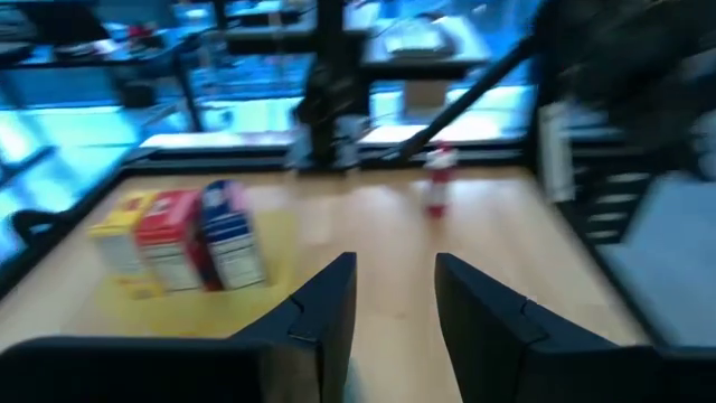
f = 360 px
> Which direction and how far sideways to align the fingertips with the yellow tray near (190, 314)? Report lengths in millimeters.
185 left
> How much do I need to move up or down, in my own frame, to center the gripper on the yellow tray near (190, 314)? Report lengths in millimeters.
174 down
> If the hand keeps moving straight where it points, how far until the fingertips are level with the yellow tray near (190, 314)? Report lengths in millimeters. Just the number.
210
